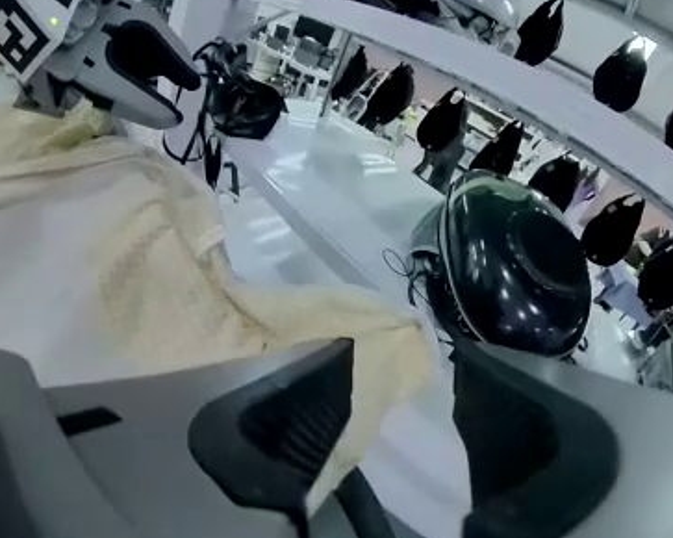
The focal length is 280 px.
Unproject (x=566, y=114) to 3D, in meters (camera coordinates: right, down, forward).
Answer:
(0.263, -0.173, 0.221)

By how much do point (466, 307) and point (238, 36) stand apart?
1.03m

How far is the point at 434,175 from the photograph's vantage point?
2686 millimetres

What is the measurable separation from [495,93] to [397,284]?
0.39 meters

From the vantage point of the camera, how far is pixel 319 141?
38.54 inches

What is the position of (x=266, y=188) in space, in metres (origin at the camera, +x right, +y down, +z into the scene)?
(-0.181, -0.195, 0.696)

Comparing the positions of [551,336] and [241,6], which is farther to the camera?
[241,6]

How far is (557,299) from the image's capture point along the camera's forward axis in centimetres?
35.4

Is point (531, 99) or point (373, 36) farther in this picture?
point (373, 36)

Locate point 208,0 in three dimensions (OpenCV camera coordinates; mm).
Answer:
(-464, -786, 633)

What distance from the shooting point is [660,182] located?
17.2 cm

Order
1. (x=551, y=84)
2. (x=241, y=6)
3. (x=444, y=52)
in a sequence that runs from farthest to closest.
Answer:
(x=241, y=6)
(x=444, y=52)
(x=551, y=84)

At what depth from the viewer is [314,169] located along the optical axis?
81.0 centimetres

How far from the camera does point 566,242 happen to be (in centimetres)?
38.6

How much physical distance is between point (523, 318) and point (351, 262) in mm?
331

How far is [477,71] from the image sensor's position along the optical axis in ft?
0.90

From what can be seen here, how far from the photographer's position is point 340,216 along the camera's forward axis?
67.7 centimetres

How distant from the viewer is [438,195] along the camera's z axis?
0.94m

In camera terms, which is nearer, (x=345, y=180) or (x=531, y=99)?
(x=531, y=99)

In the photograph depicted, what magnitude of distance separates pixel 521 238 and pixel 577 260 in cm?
11.5

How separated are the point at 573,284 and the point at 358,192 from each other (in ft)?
1.95

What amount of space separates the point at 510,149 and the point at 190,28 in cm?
113.1

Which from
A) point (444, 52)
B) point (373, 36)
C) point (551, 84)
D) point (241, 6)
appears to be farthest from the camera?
point (241, 6)
